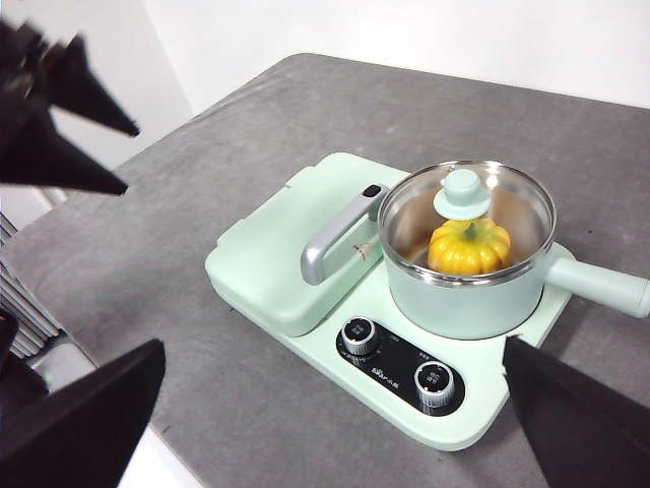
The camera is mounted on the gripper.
I'm checking: point <574, 236> further than 1000 millimetres from the camera? Return a boolean. -> false
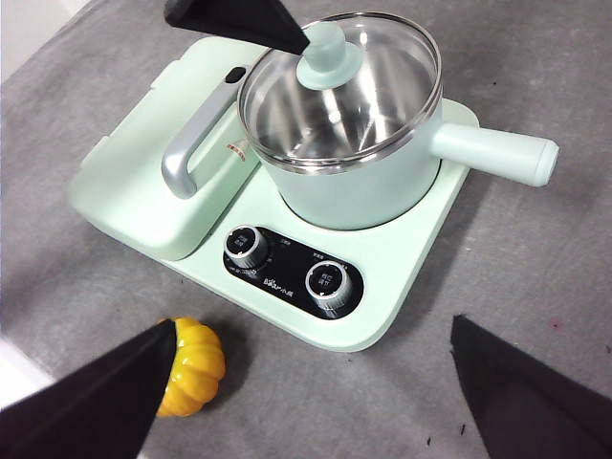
I'm checking: point <307, 382> further than 300 millimetres from the camera? Return a boolean. -> true
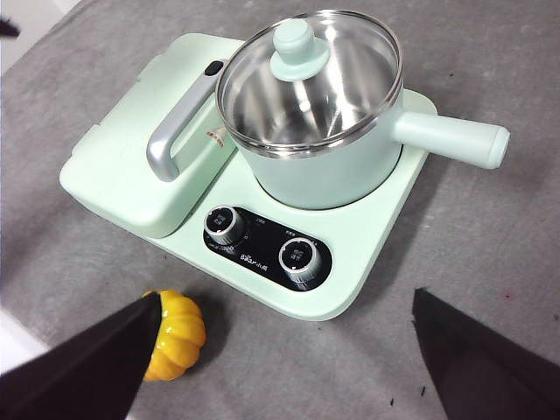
I'm checking: point <5, 148> further than 350 millimetres from the camera? Return a boolean. -> true
